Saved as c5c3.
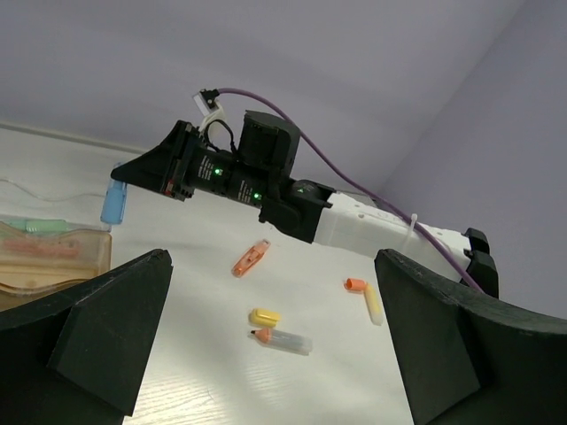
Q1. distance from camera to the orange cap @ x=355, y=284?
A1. About 70.9 cm

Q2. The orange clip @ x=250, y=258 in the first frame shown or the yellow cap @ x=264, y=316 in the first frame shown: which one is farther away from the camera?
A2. The orange clip

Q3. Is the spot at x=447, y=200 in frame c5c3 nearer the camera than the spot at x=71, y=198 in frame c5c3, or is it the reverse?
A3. The spot at x=71, y=198 in frame c5c3

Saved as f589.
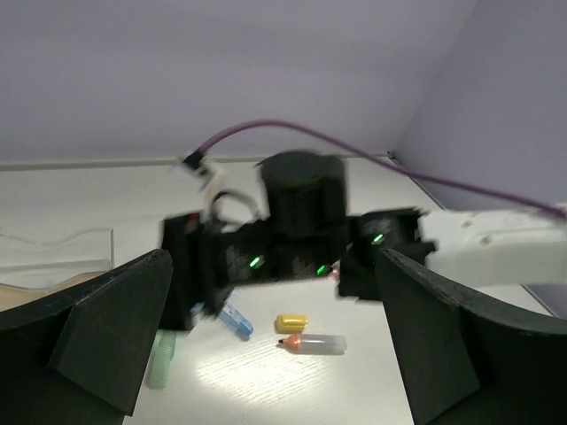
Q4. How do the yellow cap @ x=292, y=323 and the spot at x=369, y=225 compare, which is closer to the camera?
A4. The spot at x=369, y=225

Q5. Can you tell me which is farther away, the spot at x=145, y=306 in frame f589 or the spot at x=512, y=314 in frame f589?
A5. The spot at x=145, y=306 in frame f589

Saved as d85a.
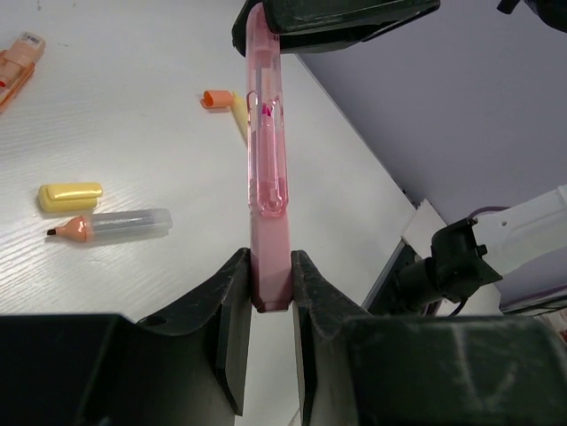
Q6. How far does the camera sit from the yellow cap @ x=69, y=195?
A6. About 28.4 cm

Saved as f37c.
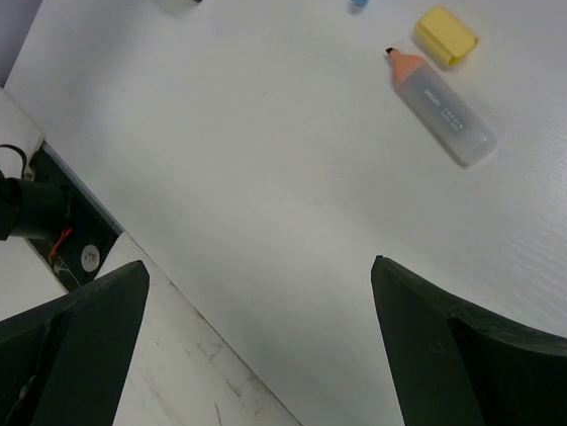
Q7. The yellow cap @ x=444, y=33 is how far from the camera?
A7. About 26.2 cm

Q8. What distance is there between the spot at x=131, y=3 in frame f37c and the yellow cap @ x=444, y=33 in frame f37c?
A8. About 35.8 cm

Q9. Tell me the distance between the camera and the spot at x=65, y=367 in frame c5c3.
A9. About 8.0 cm

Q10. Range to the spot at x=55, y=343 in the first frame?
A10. About 7.7 cm

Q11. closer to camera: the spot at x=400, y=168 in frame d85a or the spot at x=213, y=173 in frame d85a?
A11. The spot at x=213, y=173 in frame d85a

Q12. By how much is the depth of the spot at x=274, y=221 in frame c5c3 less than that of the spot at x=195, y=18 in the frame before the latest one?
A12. 12.1 cm

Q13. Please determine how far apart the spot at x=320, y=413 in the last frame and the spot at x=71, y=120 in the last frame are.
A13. About 42.7 cm

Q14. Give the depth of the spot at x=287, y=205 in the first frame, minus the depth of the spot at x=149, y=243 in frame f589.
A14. -13.4 cm

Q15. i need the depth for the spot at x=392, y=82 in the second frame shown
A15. About 89.1 cm

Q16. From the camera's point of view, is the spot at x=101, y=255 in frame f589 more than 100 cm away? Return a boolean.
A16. False

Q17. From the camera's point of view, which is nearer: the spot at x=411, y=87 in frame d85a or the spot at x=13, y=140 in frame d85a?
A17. The spot at x=13, y=140 in frame d85a

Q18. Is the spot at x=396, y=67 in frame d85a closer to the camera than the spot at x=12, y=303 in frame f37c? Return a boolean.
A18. False

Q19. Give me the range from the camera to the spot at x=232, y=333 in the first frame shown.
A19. About 50.4 cm

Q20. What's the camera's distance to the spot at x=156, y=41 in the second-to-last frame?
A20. About 46.9 cm

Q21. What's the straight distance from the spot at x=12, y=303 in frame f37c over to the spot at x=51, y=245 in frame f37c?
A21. About 11.7 cm

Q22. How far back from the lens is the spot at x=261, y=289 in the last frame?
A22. About 31.9 cm

